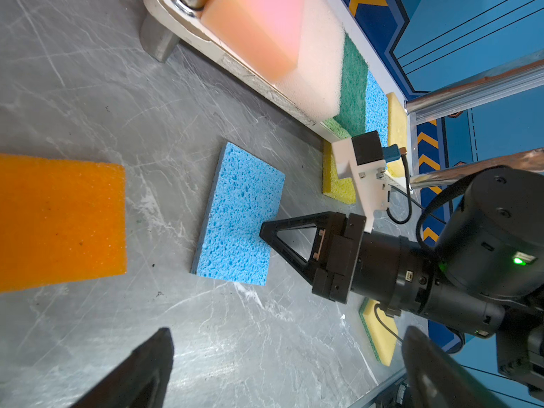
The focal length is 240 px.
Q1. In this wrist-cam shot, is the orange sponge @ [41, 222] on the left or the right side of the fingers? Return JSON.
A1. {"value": "left"}

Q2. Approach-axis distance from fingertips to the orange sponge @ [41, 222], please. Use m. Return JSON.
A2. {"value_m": 0.055}

